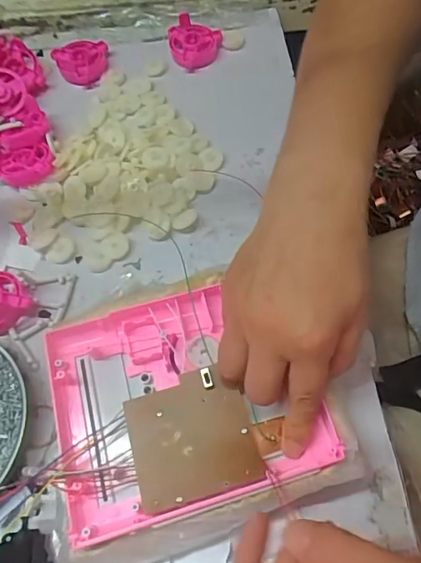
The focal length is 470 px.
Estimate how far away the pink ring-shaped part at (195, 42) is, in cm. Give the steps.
Endpoints: (167, 31), (217, 57)
True span ≈ 5.7 cm
Apparent span = √((217 - 167)² + (57 - 31)²) = 56 px
Distance = focal length × true span / apparent span = 470 × 5.7 / 56 = 47.8 cm
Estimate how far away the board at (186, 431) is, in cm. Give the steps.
Endpoints: (132, 456), (250, 420)
True span ≈ 7.6 cm
Apparent span = √((250 - 132)² + (456 - 420)²) = 123 px
Distance = focal length × true span / apparent span = 470 × 7.6 / 123 = 29.0 cm
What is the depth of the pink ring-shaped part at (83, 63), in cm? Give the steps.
Endpoints: (50, 55), (109, 55)
True span ≈ 6.0 cm
Apparent span = 109 - 50 = 59 px
Distance = focal length × true span / apparent span = 470 × 6.0 / 59 = 47.8 cm
